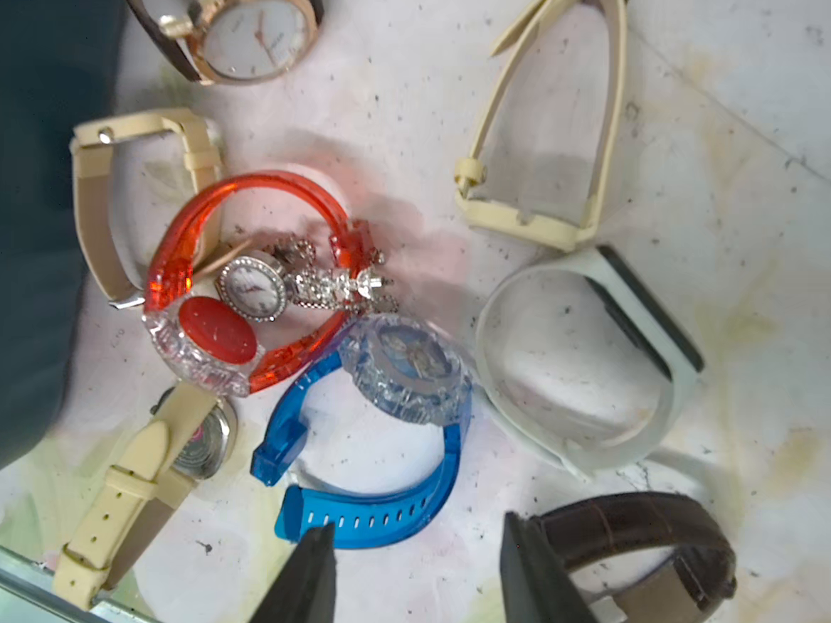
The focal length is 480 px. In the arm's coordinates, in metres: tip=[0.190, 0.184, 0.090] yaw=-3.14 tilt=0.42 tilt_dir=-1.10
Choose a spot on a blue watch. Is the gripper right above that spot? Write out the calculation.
Blue watch: pixel (403, 363)
Where the gripper would land: (453, 428)
Error right in the image ≈ -0.014 m
Error up in the image ≈ 0.021 m
Image right, in the arm's axes = (cos(yaw), sin(yaw)) = (cos(-3.14), sin(-3.14)) = (-1.000, -0.002)
Image up, in the arm's axes = (-sin(yaw), cos(yaw)) = (0.002, -1.000)
Move = error right × image right + error up × image up = -0.014 × (-1.000, -0.002) + 0.021 × (0.002, -1.000) = (0.014, -0.021) m
Goal = tip + move = (0.190, 0.184) + (0.014, -0.021) = (0.204, 0.163) m
Distance to move = √(0.014² + (-0.021)²) = 0.025 m
Lined up (within 0.02 m)? 0.025 ≥ 0.02, so no
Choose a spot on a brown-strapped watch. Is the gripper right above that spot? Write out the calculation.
Brown-strapped watch: pixel (247, 28)
Where the gripper would land: (453, 428)
Error right in the image ≈ -0.062 m
Error up in the image ≈ 0.115 m
Image right, in the arm's axes = (cos(yaw), sin(yaw)) = (cos(-3.14), sin(-3.14)) = (-1.000, -0.002)
Image up, in the arm's axes = (-sin(yaw), cos(yaw)) = (0.002, -1.000)
Move = error right × image right + error up × image up = -0.062 × (-1.000, -0.002) + 0.115 × (0.002, -1.000) = (0.062, -0.115) m
Goal = tip + move = (0.190, 0.184) + (0.062, -0.115) = (0.252, 0.069) m
Distance to move = √(0.062² + (-0.115)²) = 0.131 m
Lined up (within 0.02 m)? 0.131 ≥ 0.02, so no
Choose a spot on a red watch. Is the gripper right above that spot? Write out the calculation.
Red watch: pixel (171, 280)
Where the gripper would land: (453, 428)
Error right in the image ≈ -0.094 m
Error up in the image ≈ 0.043 m
Image right, in the arm's axes = (cos(yaw), sin(yaw)) = (cos(-3.14), sin(-3.14)) = (-1.000, -0.002)
Image up, in the arm's axes = (-sin(yaw), cos(yaw)) = (0.002, -1.000)
Move = error right × image right + error up × image up = -0.094 × (-1.000, -0.002) + 0.043 × (0.002, -1.000) = (0.094, -0.043) m
Goal = tip + move = (0.190, 0.184) + (0.094, -0.043) = (0.284, 0.141) m
Distance to move = √(0.094² + (-0.043)²) = 0.103 m
Lined up (within 0.02 m)? 0.103 ≥ 0.02, so no
